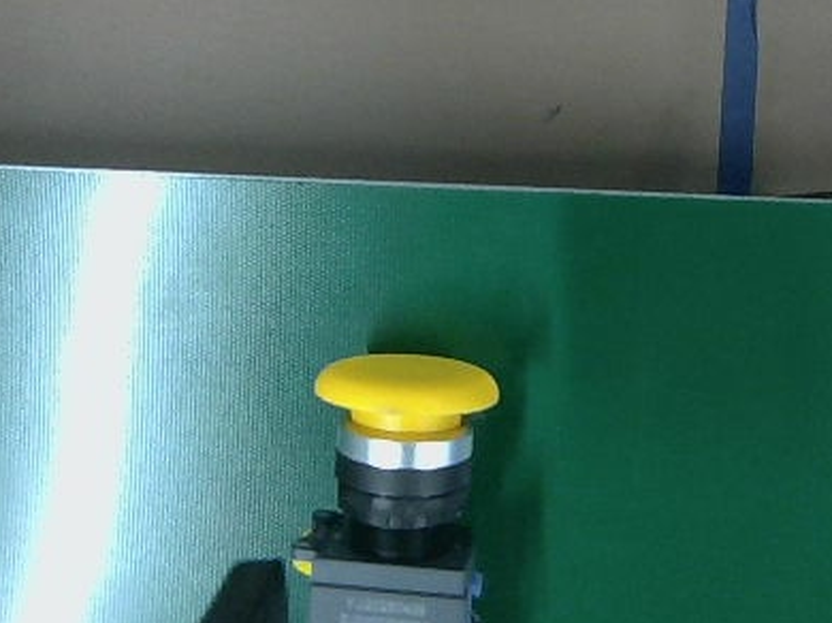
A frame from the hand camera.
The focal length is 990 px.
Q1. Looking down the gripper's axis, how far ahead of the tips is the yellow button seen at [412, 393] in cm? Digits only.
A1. 4.9

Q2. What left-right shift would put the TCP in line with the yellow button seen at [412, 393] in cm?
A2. left by 3.3

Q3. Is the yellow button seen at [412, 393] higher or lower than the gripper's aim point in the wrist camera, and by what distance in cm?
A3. up by 1.9

